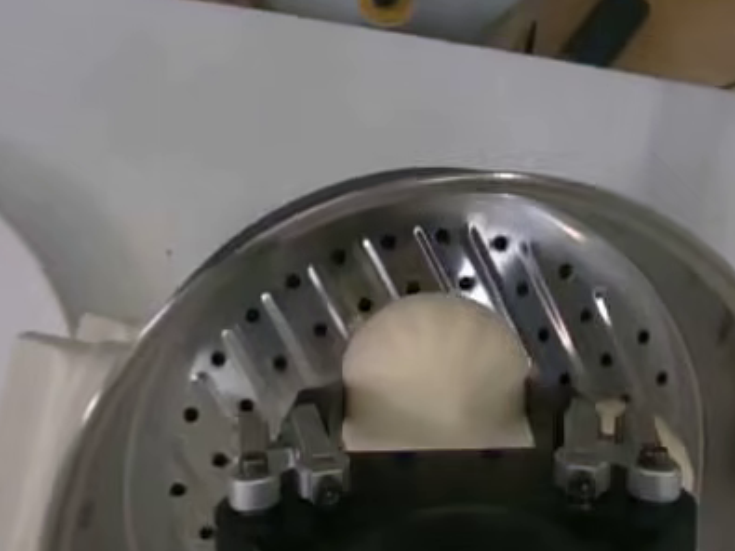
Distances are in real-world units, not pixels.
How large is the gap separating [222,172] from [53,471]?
232 mm

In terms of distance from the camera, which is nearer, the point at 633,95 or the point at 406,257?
the point at 406,257

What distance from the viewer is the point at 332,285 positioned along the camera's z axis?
0.271 m

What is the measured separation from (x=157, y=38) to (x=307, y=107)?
4.00 inches

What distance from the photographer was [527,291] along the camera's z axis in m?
0.285

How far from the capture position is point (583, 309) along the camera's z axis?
0.934 feet

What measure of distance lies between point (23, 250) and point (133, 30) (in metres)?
0.151

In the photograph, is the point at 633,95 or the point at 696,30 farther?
the point at 696,30

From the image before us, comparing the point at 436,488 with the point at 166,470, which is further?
the point at 166,470

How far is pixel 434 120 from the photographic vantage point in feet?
1.375

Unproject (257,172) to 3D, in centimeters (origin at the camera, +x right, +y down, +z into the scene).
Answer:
(-7.2, -6.9, 41.6)

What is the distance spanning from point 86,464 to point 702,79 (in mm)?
1330

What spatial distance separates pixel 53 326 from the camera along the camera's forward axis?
0.401m

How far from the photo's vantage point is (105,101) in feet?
1.316

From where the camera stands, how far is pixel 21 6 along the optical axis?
1.276ft

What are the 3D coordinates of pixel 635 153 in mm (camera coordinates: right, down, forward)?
(195, -89, 431)

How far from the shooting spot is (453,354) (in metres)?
0.228
